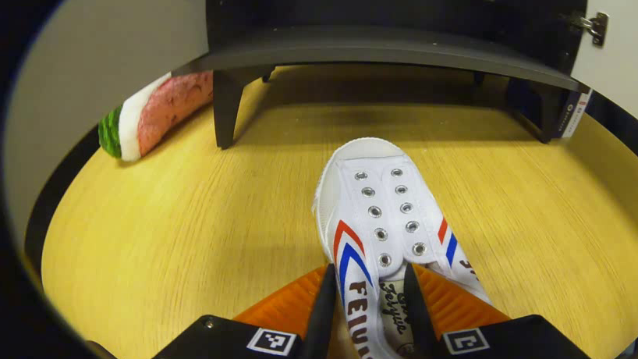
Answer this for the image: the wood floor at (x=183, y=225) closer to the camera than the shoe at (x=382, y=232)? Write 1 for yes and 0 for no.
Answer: 0
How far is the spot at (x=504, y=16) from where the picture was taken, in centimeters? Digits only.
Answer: 27.5
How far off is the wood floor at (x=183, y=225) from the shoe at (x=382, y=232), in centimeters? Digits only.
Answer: 17.2
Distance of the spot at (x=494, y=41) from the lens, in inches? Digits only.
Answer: 12.7
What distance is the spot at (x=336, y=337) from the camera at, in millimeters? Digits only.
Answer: 125
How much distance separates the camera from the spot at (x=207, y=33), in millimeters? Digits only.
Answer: 184
